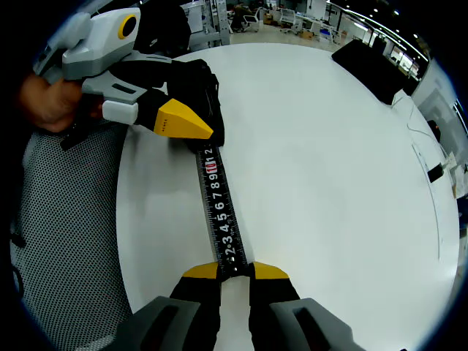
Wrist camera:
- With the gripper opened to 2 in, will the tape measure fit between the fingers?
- yep
